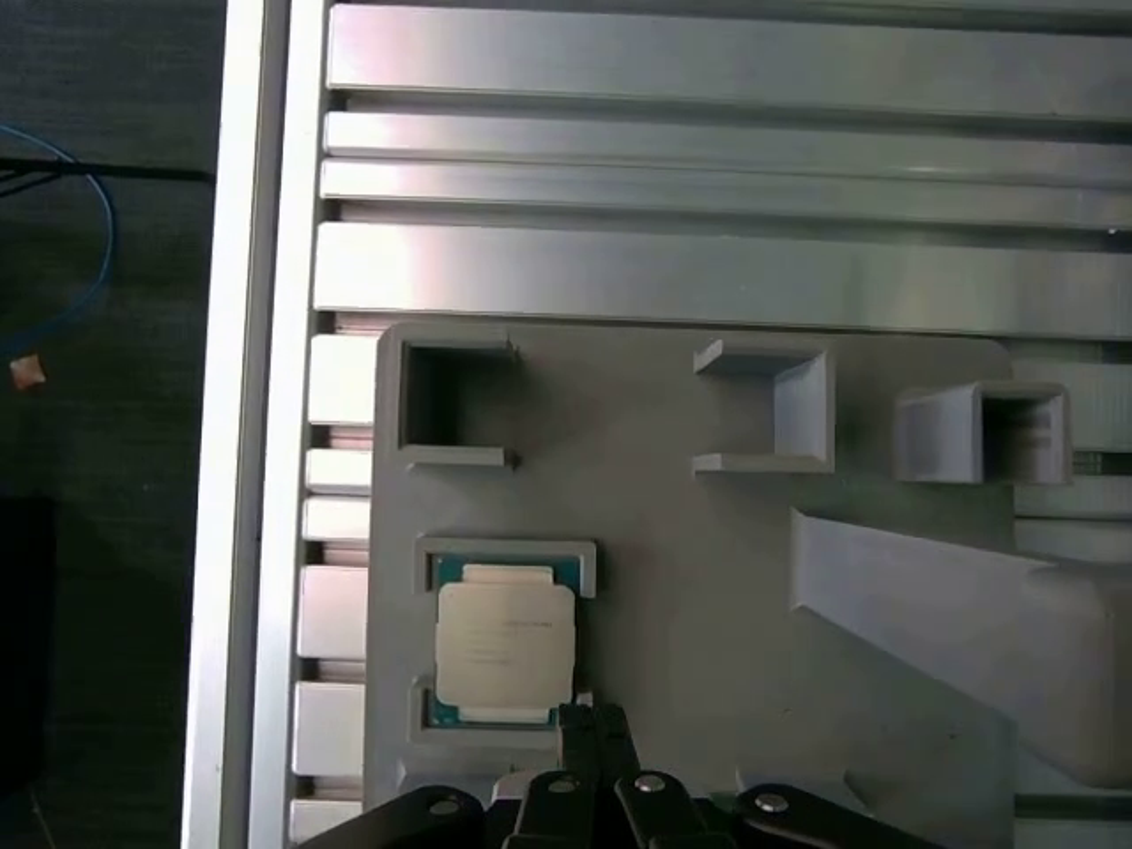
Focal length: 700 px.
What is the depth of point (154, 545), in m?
1.083
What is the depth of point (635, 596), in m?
0.233
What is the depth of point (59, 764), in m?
1.069
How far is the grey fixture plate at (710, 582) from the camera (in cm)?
23.4
